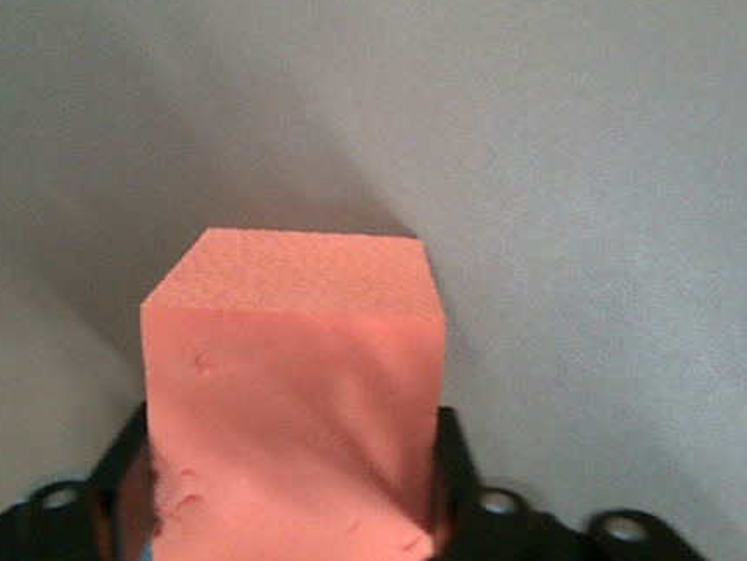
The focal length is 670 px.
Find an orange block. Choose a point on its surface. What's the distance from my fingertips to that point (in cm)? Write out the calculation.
Where the fingertips would meet: pixel (297, 458), depth ≈ 16.4 cm
Orange block: pixel (293, 345), depth ≈ 12.6 cm
Forward = object depth − fingertip depth = 12.6 − 16.4 = -3.8 cm
Right of the fingertips ≈ 0.2 cm
Down from the fingertips ≈ -3.6 cm
Straight-line distance = √(forward² + right² + down²) = √((-3.8)² + 0.2² + (-3.6)²) = 5.2 cm
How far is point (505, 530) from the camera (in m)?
0.11
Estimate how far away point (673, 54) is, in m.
0.17
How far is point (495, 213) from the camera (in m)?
0.18
